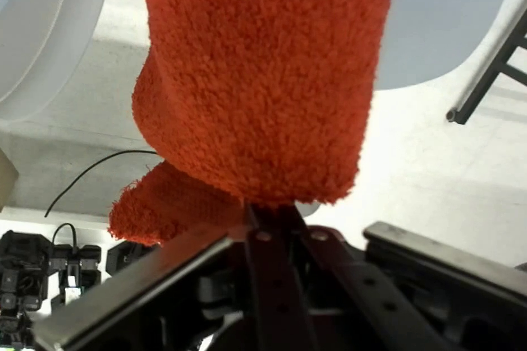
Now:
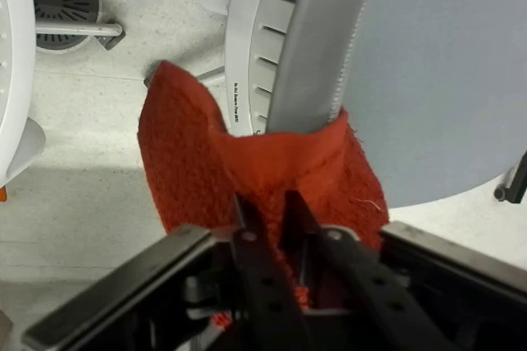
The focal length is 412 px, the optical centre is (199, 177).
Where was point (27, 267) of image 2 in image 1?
[37, 124]
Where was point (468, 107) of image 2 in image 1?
[429, 13]
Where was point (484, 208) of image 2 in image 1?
[435, 127]
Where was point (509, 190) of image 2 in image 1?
[459, 113]
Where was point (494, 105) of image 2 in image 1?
[448, 14]
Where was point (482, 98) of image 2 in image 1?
[441, 7]
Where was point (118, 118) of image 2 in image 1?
out of view
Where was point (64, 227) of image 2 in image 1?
[73, 92]
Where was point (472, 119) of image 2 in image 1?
[429, 24]
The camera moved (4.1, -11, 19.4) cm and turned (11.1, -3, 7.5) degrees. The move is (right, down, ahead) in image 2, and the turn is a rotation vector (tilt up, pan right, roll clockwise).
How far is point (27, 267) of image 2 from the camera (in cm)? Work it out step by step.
Match in image 1: (37, 124)
Lens distortion: small
Corrected for the turn = (37, 124) rotated by (-11.1, 3, -7.5) degrees = (61, 224)
Parallax in y = 224 - 267 = -43 px
Pixels from centre = 224 - 177 = 47 px
Depth = (focal length * move down - pixels from centre * move ahead) / parallax = (412 * (-11) - 47 * 19.4) / (-43) = (-4532 - 911.8) / (-43) = -5443.8 / (-43) = 126.6 cm
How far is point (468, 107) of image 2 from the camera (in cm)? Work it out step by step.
Match in image 1: (429, 13)
Lens distortion: small
Corrected for the turn = (429, 13) rotated by (-11.1, 3, -7.5) degrees = (425, 68)
Parallax in x = 425 - 468 = -43 px
Pixels from centre = 425 - 199 = 226 px
Depth = (focal length * move right - pixels from centre * move ahead) / parallax = (412 * 4.1 - 226 * 19.4) / (-43) = (1689.2 - 4384.4) / (-43) = -2695.2 / (-43) = 62.7 cm
